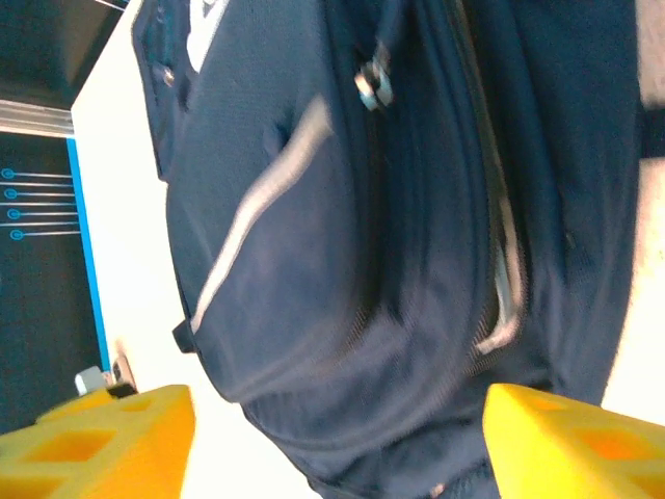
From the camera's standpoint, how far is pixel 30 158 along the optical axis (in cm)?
72.3

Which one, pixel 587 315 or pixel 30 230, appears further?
pixel 30 230

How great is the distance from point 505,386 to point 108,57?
69.0cm

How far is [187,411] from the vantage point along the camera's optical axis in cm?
8.9

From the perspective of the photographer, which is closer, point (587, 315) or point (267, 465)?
point (587, 315)

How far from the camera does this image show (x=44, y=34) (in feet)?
1.867

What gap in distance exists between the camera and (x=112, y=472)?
0.061 m

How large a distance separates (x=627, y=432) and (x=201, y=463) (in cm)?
50.7

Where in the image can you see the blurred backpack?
[343,260]

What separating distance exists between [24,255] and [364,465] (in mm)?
732

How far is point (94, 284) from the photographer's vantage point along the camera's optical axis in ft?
2.379

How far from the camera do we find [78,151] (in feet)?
2.326

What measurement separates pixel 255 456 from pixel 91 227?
506 millimetres

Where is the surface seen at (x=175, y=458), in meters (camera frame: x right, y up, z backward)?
(-0.033, -0.042, -0.083)

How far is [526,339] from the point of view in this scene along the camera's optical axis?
160mm

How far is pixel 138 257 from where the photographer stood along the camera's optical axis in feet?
1.826

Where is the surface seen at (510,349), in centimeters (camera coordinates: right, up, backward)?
(7.0, -3.8, -16.1)
